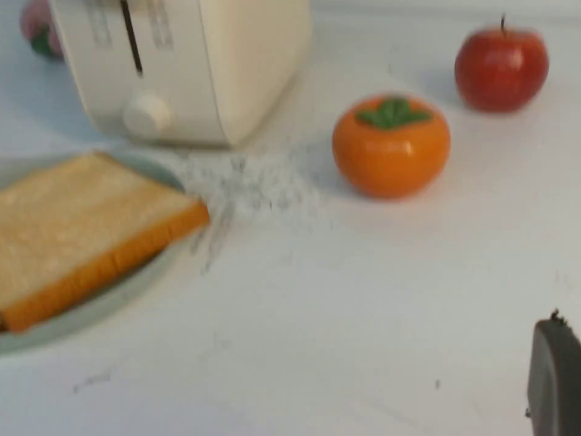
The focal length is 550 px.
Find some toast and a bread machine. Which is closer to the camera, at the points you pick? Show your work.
Toast: at (59, 233), depth ≈ 31.4 cm
Bread machine: at (185, 61), depth ≈ 38.5 cm
Compare the depths: 31.4 < 38.5
Closer: toast
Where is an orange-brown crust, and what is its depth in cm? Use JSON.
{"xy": [51, 300], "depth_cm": 28.7}
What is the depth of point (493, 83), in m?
0.468
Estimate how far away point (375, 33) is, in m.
0.693
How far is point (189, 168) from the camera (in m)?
0.438
